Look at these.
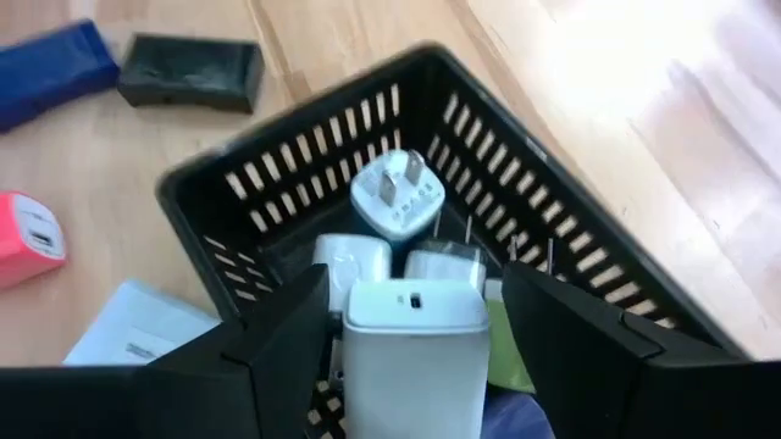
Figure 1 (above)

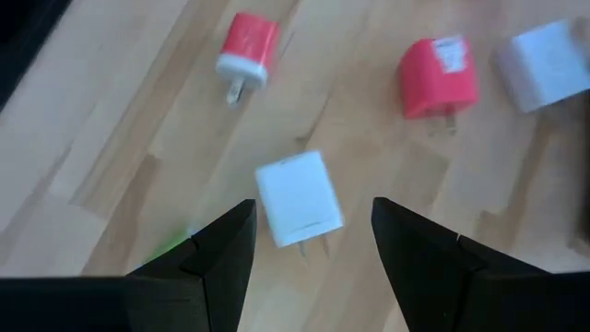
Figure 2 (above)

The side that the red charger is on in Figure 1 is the left.
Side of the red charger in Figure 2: right.
